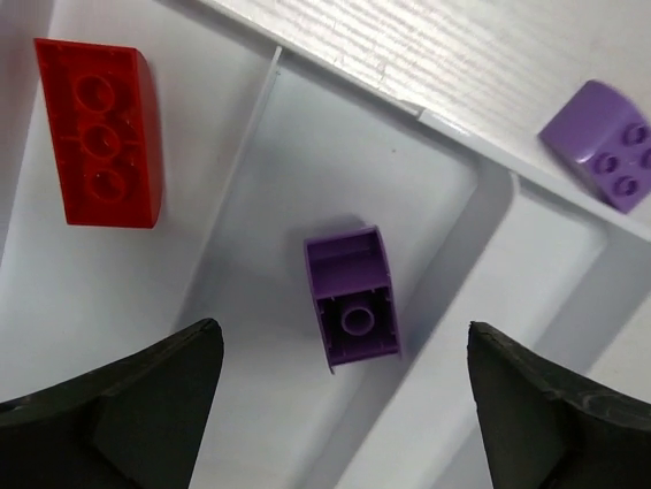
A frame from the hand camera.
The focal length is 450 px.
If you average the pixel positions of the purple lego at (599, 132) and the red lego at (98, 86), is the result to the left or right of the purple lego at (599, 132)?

Left

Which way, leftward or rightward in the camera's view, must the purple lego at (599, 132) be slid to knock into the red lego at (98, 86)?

Leftward

